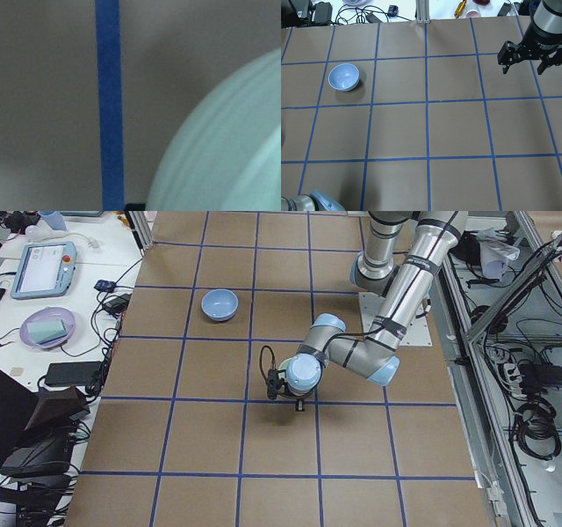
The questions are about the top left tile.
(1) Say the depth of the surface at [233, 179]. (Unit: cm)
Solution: 10.2 centimetres
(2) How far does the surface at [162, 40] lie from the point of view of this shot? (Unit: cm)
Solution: 19.0 centimetres
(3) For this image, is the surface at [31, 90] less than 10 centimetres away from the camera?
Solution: No
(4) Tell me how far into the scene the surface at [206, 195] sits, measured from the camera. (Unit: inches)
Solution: 4.2 inches
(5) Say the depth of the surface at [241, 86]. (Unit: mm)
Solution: 124 millimetres
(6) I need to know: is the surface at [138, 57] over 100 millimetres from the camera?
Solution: Yes
